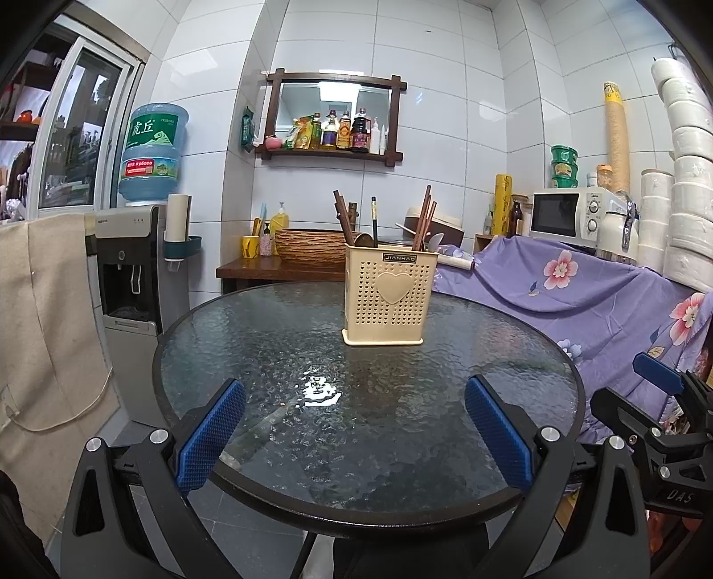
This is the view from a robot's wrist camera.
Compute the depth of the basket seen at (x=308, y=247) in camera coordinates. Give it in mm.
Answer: Roughly 1020 millimetres.
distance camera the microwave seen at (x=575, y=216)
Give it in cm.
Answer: Estimated at 79.0 centimetres.
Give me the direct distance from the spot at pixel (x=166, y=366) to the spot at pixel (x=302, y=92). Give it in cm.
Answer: Just about 154.1 centimetres.
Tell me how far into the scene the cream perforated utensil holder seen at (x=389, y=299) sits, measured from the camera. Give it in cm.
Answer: It's 41.9 centimetres away.
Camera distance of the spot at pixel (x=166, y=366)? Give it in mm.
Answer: 304 millimetres.
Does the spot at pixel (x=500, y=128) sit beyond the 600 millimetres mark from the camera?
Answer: Yep.
